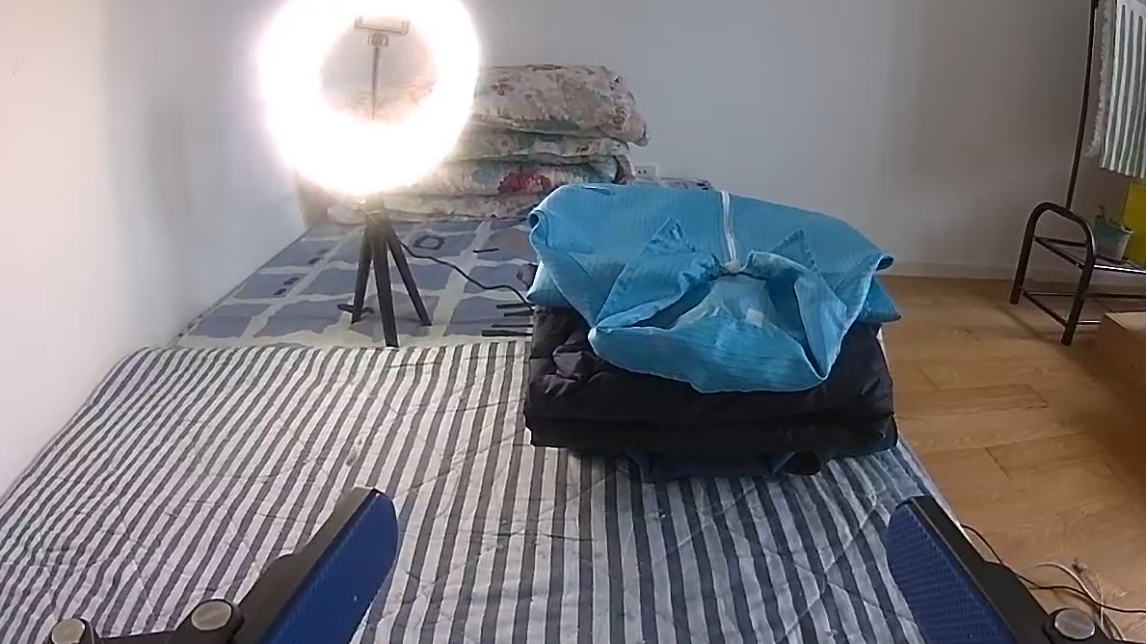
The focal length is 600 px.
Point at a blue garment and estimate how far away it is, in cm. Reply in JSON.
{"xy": [709, 290], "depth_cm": 47.4}
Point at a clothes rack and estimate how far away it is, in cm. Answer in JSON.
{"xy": [1079, 252], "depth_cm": 151.5}
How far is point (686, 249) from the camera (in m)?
0.51
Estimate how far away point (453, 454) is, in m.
0.55
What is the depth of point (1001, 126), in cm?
177.0
